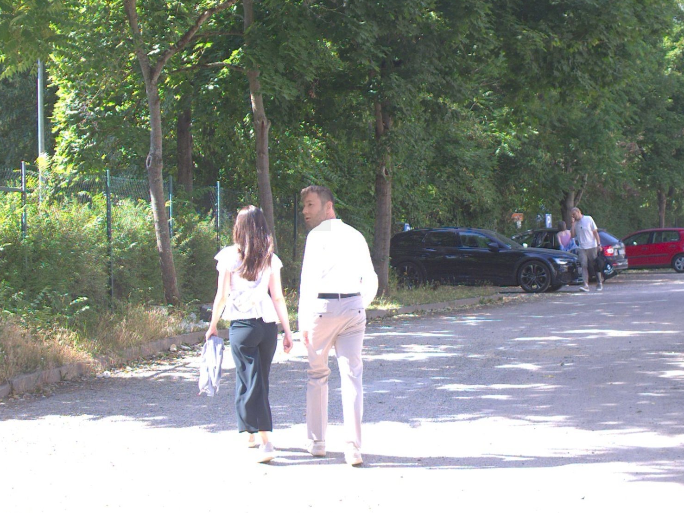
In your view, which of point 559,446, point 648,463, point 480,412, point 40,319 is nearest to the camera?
point 648,463

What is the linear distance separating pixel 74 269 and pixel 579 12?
39.7 feet

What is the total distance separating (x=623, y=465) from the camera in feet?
33.3

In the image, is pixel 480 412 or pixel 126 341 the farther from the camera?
pixel 126 341

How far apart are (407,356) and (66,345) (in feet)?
13.8

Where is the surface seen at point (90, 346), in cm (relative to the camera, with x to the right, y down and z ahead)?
(-254, 90, 1596)

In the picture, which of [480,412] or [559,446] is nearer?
[559,446]

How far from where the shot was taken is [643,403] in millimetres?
13039

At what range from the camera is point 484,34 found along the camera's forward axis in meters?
26.0

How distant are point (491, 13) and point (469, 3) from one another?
17.0 inches

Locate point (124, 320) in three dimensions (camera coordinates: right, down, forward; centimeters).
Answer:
(-244, 71, 1778)

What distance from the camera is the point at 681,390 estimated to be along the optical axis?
1384cm

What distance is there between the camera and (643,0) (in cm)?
2640

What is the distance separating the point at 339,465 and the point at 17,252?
754cm

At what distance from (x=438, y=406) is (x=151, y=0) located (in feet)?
34.4

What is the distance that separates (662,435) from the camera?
37.2 feet

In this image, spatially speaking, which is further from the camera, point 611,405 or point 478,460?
point 611,405

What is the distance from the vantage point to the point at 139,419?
12707mm

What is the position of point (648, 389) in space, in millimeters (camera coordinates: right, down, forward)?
(2695, 1163, 14026)

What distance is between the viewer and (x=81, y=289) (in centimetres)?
1759

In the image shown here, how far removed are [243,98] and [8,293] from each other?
36.4 ft

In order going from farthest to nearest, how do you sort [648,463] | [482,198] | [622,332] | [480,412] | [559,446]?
[482,198] > [622,332] > [480,412] > [559,446] > [648,463]

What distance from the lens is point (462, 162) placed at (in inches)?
1589
